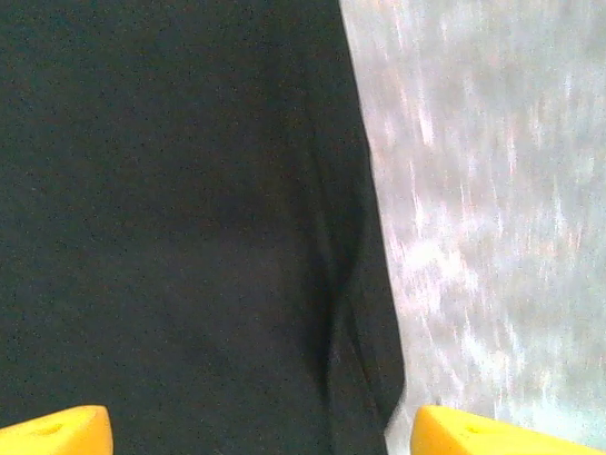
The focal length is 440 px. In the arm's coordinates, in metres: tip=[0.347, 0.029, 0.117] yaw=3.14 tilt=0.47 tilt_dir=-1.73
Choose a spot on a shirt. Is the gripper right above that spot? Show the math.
Shirt: pixel (360, 423)
Spot straight below the gripper: (243, 343)
Offset right in the picture ≈ 0.055 m
Offset up in the picture ≈ -0.039 m
Picture right, in the arm's axes = (cos(yaw), sin(yaw)) = (cos(3.14), sin(3.14)) = (-1.000, 0.002)
Picture up, in the arm's axes = (-sin(yaw), cos(yaw)) = (-0.002, -1.000)
Move = offset right × picture right + offset up × picture up = 0.055 × (-1.000, 0.002) + (-0.039) × (-0.002, -1.000) = (-0.055, 0.039) m
Goal = tip + move = (0.347, 0.029) + (-0.055, 0.039) = (0.292, 0.068) m
Distance to move = √((-0.055)² + 0.039²) = 0.067 m
Lined up (within 0.02 m)? 0.067 ≥ 0.02, so no
